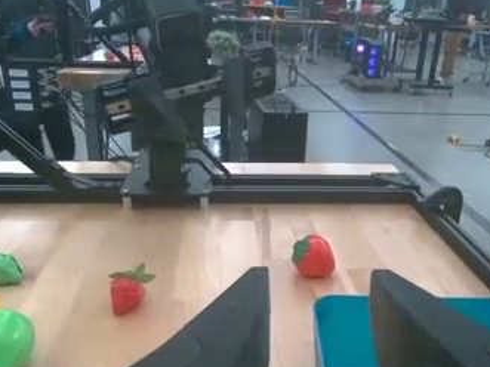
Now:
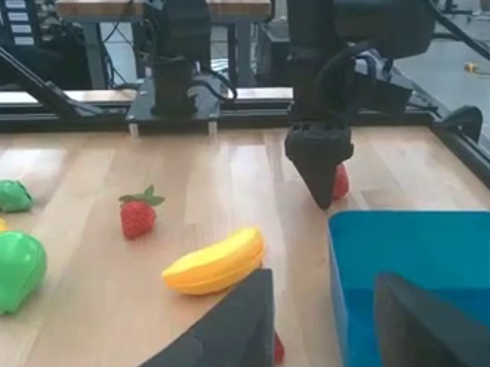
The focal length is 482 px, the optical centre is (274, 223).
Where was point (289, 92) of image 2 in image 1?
[278, 168]
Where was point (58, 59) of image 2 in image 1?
[56, 125]
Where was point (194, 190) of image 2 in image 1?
[184, 265]
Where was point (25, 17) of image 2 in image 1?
[27, 84]
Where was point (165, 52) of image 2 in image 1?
[160, 131]
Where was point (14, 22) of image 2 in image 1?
[15, 90]
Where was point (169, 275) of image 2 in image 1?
hidden
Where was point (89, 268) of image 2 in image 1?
[76, 346]
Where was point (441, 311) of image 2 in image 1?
on the gripper
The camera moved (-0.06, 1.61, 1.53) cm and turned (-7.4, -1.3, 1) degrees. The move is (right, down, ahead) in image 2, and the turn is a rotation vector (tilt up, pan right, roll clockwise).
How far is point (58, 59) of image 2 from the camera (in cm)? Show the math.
Same point in image 1: (56, 125)
Lens distortion: small
Corrected for the turn = (56, 125) rotated by (7.4, 1.3, -1) degrees = (59, 63)
Disparity in y = 63 - 59 = 4 px, too small to triangulate
Estimated depth ~ 197.0 cm
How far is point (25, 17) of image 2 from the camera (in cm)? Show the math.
Same point in image 1: (27, 84)
Lens distortion: small
Corrected for the turn = (27, 84) rotated by (7.4, 1.3, -1) degrees = (27, 20)
Disparity in y = 20 - 17 = 3 px, too small to triangulate
Estimated depth ~ 189.4 cm
